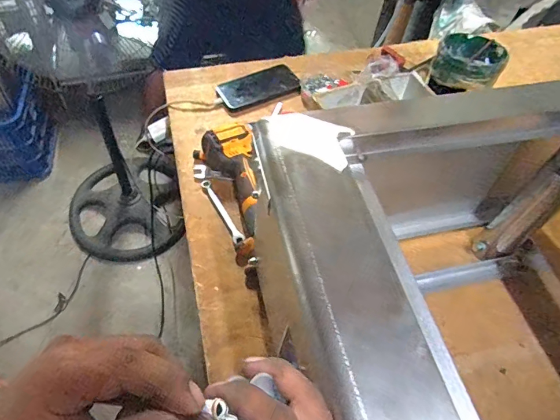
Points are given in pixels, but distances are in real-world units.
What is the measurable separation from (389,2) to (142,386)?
2.047m

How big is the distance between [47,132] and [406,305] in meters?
1.726

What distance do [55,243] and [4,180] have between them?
376mm

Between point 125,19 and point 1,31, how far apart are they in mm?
524

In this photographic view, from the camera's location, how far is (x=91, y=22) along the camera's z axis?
1.786m

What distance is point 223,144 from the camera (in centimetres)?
67.9

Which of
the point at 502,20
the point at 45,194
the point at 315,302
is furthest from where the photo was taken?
the point at 45,194

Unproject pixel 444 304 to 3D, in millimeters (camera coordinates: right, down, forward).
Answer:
(230, 133, 609)

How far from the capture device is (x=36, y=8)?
1661 mm

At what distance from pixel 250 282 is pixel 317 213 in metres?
0.309

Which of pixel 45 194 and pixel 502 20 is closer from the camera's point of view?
pixel 502 20

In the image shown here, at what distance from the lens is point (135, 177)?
1.562 m

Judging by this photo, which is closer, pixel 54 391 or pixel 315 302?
pixel 54 391

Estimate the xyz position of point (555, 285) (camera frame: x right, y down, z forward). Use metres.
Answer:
(0.393, 0.109, 0.636)

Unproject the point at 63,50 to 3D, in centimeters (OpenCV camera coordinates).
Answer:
(-98.9, -73.1, 181.5)

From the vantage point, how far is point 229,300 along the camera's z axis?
60.2 centimetres

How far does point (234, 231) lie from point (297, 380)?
1.444ft

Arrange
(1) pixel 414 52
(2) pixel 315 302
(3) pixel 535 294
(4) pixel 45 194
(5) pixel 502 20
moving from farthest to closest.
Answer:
(4) pixel 45 194, (5) pixel 502 20, (1) pixel 414 52, (3) pixel 535 294, (2) pixel 315 302

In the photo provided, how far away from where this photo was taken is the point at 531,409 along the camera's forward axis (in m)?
0.540

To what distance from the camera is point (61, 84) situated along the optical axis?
5.215 ft

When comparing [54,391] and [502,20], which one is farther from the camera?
[502,20]

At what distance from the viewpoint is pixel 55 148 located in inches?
65.51

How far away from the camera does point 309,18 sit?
234.9cm
